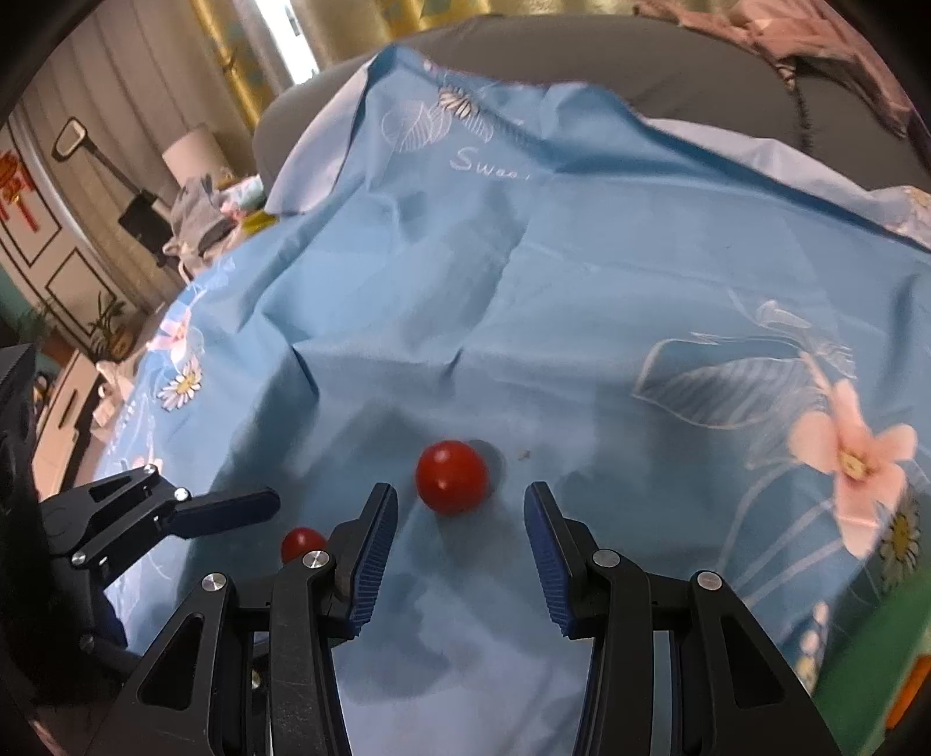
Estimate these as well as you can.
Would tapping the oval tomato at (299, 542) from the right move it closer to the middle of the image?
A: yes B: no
B

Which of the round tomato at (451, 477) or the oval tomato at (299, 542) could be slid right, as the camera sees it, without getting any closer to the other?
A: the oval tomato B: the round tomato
B

